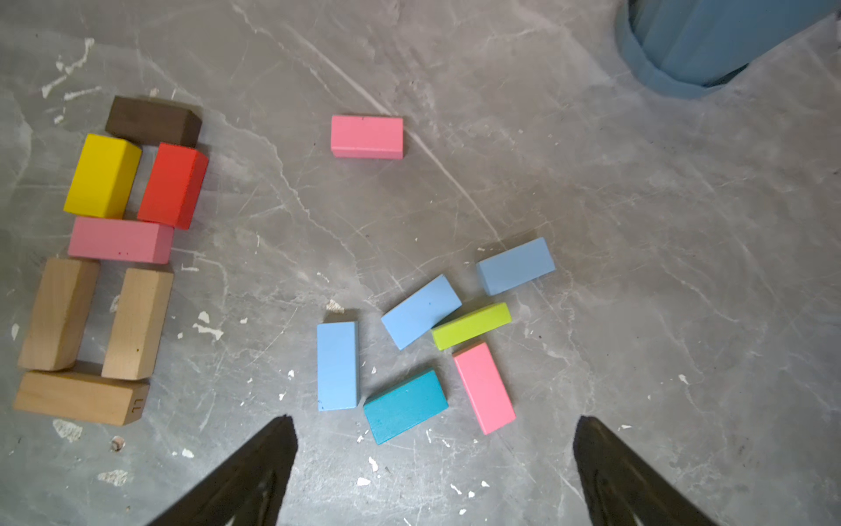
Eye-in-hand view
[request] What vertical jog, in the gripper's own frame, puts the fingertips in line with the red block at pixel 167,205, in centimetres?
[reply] 2.4 up
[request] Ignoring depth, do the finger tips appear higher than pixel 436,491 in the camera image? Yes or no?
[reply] yes
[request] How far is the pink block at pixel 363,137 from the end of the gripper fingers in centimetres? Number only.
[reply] 22.4
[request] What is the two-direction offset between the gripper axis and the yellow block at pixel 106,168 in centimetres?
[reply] 25.4 left and 4.7 up
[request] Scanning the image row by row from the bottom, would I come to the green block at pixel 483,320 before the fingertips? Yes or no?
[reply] no
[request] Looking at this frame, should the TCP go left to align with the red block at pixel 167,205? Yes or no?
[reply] yes
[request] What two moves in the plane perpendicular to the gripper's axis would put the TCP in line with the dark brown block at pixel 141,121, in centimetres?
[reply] 23.4 left and 7.7 up
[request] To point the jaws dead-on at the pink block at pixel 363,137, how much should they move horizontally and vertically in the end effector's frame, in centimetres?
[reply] 5.8 left and 6.5 up
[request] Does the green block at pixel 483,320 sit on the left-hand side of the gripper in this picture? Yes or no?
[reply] no
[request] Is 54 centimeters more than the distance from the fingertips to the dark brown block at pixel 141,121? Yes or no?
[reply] yes
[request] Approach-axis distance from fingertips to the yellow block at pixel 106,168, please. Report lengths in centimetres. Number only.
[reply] 17.3
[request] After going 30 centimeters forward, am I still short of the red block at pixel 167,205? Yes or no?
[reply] no
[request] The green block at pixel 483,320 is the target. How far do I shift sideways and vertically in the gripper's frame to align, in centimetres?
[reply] 4.0 right and 4.8 down
